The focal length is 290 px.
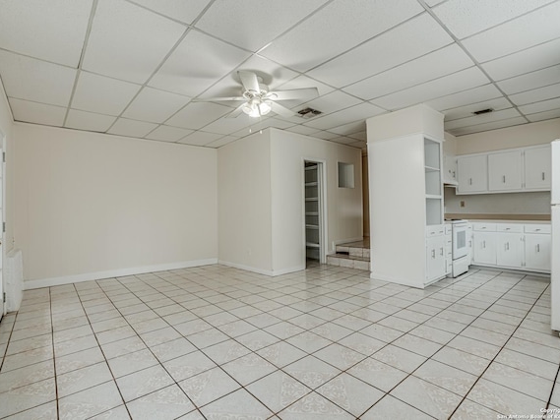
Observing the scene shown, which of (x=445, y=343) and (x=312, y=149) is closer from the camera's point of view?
(x=445, y=343)

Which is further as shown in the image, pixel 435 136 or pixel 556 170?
pixel 435 136

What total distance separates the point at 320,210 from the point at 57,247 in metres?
4.94

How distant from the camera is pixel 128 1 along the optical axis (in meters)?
2.05

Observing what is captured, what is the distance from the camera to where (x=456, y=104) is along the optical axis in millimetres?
4390

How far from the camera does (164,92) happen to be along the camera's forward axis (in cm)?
360

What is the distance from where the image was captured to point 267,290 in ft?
14.4

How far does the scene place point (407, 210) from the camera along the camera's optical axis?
4.60 m

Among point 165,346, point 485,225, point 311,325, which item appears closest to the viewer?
point 165,346

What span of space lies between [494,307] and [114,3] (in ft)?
16.1

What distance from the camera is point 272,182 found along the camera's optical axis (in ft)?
17.5

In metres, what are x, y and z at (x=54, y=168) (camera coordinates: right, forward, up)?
(-3.84, 4.80, 0.70)

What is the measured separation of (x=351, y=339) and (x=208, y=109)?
348 cm

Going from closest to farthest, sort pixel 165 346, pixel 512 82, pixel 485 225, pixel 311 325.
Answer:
pixel 165 346, pixel 311 325, pixel 512 82, pixel 485 225

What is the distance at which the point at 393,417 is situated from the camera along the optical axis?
172 cm

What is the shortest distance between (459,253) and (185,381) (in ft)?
16.4

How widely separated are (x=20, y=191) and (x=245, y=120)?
12.4ft

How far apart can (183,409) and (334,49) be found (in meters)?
3.11

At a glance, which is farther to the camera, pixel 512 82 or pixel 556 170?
pixel 512 82

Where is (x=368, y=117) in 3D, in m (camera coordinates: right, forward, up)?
(1.45, 4.91, 1.53)

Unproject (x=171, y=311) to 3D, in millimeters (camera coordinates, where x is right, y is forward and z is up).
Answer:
(-1322, 3503, -1233)

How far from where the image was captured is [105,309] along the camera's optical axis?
11.8 ft

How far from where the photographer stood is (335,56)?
9.52ft
